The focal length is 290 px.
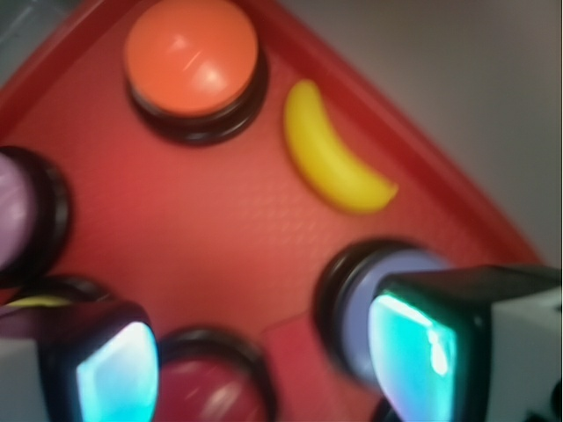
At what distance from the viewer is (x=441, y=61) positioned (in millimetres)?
195

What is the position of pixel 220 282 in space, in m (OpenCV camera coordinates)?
(-0.027, 0.039, 0.169)

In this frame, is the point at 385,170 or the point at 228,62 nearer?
the point at 228,62

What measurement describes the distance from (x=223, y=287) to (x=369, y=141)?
0.129 meters

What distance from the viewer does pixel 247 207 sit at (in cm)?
17.4

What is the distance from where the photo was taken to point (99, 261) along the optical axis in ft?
0.536

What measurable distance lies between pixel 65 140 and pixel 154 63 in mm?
77

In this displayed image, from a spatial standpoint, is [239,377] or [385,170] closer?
[239,377]

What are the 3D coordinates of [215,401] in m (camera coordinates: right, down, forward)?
(-0.025, 0.090, 0.136)

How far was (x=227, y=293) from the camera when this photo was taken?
0.168 meters

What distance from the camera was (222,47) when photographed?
5.62 inches

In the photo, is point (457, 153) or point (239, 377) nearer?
point (239, 377)

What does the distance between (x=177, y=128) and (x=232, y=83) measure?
39 millimetres

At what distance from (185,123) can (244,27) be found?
58mm

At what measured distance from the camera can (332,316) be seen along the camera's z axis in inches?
6.01

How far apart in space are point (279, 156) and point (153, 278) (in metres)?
0.104

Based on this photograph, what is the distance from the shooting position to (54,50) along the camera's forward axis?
0.164m

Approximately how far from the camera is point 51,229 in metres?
0.152

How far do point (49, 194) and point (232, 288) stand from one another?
114 mm

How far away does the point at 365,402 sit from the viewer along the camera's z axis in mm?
171

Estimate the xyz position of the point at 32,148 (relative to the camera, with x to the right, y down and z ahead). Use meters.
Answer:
(-0.142, -0.041, 0.165)
